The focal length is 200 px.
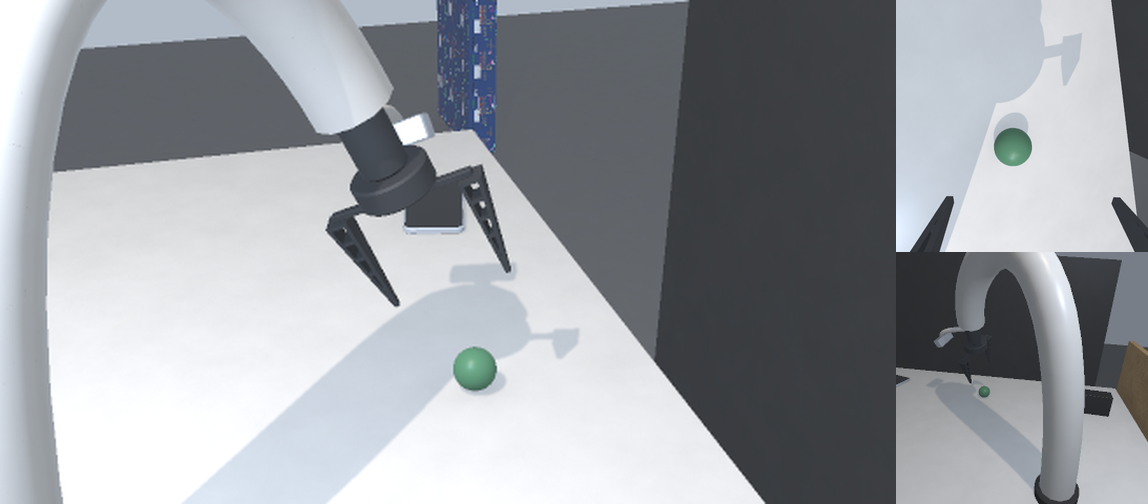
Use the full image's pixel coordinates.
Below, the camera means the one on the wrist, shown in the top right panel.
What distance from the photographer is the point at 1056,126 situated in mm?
250

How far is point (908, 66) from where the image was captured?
0.535 feet

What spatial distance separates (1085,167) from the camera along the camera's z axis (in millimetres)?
296

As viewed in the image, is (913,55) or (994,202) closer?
(913,55)

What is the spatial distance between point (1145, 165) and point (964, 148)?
2299 millimetres

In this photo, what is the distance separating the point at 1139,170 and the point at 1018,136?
2.232 m

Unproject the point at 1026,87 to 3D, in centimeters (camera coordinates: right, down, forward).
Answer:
(0.5, -4.2, 21.6)

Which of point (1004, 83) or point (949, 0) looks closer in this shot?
point (949, 0)

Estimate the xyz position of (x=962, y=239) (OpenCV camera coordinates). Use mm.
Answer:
(-74, 138, 240)

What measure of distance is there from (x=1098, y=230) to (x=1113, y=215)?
0.124ft

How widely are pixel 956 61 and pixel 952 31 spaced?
0.025 m

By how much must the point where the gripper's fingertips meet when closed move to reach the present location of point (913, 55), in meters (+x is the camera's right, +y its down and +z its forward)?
(-0.097, -0.107, 0.034)

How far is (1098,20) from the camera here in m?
0.229

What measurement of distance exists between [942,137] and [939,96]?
0.135ft

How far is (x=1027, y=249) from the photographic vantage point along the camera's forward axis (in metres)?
0.297

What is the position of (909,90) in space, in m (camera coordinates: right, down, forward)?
(-0.098, -0.031, 0.168)

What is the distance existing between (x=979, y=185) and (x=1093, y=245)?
27.2 cm

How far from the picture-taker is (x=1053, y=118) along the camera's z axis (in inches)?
9.61

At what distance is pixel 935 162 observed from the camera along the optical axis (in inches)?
7.77

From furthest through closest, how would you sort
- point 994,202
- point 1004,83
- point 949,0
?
point 994,202 → point 1004,83 → point 949,0

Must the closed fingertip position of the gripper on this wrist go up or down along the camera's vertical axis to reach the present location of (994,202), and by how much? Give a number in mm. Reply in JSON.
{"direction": "down", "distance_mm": 47}

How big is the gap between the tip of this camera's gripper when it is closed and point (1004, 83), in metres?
0.121

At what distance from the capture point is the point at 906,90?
167mm

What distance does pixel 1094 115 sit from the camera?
0.272 meters

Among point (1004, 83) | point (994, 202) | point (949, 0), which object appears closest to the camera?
point (949, 0)
